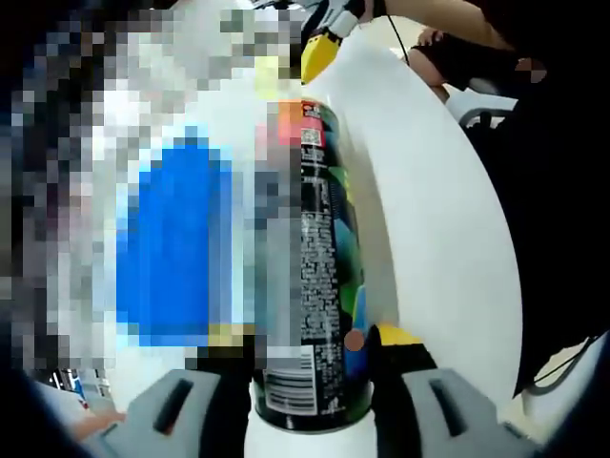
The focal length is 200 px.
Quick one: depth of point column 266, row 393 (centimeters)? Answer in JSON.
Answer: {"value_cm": 6.5}
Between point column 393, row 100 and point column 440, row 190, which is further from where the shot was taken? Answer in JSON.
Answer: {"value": "point column 393, row 100"}
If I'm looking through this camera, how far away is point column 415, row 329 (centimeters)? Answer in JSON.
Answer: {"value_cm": 11.0}
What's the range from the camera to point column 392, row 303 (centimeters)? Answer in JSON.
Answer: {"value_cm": 12.2}
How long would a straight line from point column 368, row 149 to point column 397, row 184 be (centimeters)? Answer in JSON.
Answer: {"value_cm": 4.7}
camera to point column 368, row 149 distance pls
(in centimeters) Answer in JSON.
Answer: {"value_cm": 16.8}
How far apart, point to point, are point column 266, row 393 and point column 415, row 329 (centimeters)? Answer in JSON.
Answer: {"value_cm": 9.8}
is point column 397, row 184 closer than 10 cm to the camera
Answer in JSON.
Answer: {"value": false}
